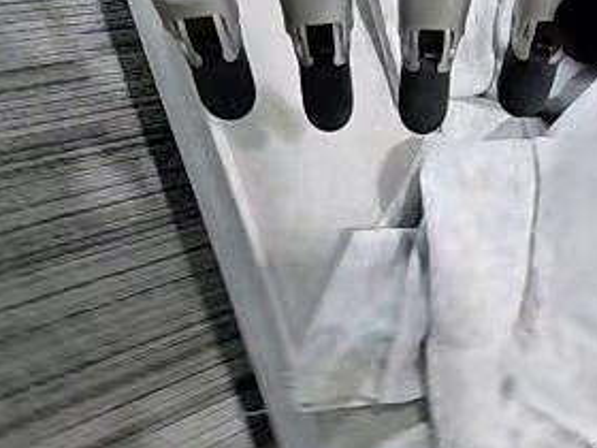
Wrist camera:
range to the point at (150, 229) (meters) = 0.657
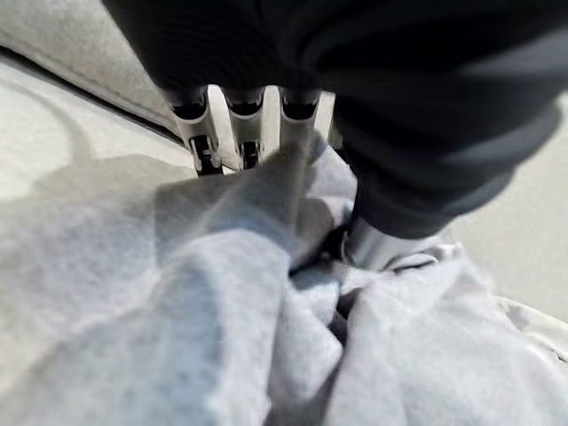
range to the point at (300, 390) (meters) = 0.061
